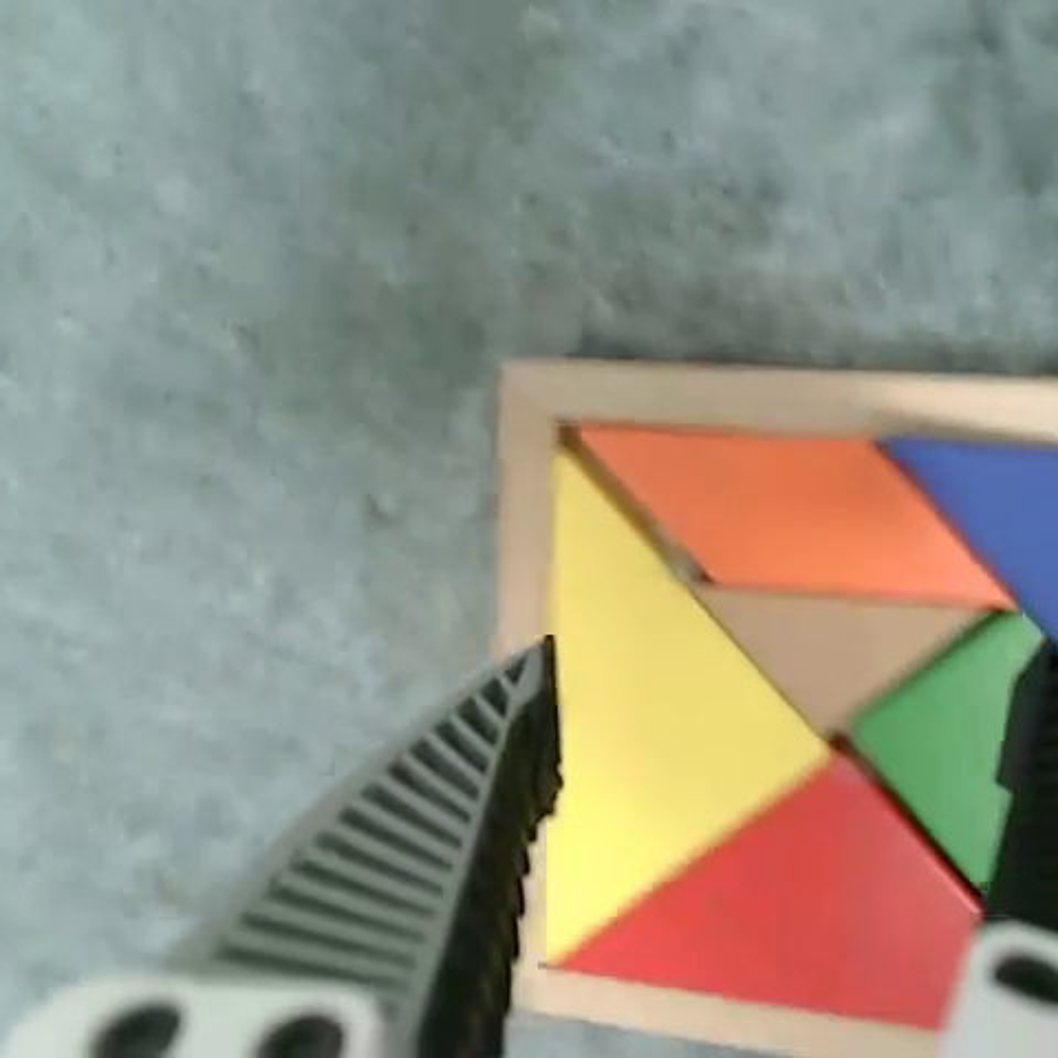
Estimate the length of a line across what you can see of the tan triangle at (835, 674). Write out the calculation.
Physical size ≈ 2.3 cm
Opposite edges: (830, 733), (842, 597)
Size in the image = √((842 − 830)² + (733 − 597)²) = 137 px
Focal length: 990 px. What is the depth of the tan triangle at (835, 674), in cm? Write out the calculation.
Depth = focal length × physical size / size in the image = 990 × 2.3 / 137 = 16.6 cm
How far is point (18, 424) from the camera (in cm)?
20.1
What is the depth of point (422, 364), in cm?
17.9
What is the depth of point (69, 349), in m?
0.194
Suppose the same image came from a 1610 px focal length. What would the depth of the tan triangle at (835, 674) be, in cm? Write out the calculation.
Depth = focal length × physical size / size in the image = 1610 × 2.3 / 137 = 27.0 cm
